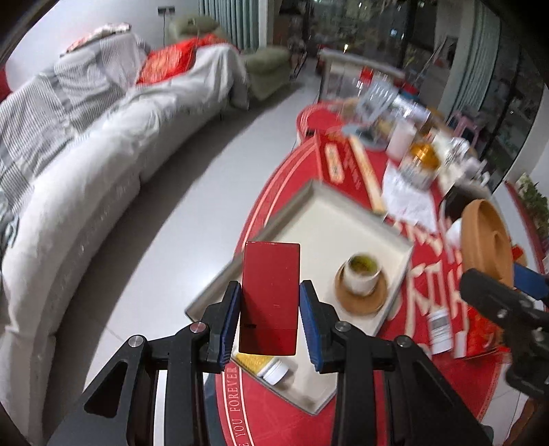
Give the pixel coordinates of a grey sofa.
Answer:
(85, 164)

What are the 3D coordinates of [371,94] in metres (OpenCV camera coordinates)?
(0.300, -0.411, 0.464)

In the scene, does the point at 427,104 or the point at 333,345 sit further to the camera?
the point at 427,104

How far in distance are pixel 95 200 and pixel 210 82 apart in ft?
2.86

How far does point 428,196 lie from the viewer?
409mm

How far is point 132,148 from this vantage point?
0.62 m

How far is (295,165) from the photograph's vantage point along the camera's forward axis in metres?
0.44

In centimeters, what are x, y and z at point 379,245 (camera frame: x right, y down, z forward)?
(17.8, 1.8, 30.8)

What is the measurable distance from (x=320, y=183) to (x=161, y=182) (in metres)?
0.96

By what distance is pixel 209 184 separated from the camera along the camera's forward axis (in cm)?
100.2

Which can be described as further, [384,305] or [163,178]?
[163,178]

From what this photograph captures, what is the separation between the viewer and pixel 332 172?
1.306 ft

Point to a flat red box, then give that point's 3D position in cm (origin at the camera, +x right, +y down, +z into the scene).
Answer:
[269, 295], at (0.0, 3.1, 10.3)

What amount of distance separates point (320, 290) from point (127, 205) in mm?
831

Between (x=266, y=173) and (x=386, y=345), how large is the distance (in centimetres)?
106.9

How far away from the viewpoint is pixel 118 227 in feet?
2.73

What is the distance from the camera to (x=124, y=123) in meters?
0.60

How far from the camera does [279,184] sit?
40.5cm

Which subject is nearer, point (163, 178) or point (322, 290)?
point (322, 290)

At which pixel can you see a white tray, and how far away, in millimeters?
(329, 219), 333 millimeters

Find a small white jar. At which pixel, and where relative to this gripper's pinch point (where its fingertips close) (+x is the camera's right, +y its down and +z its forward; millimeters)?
[274,372], offset (6, 115, 64)
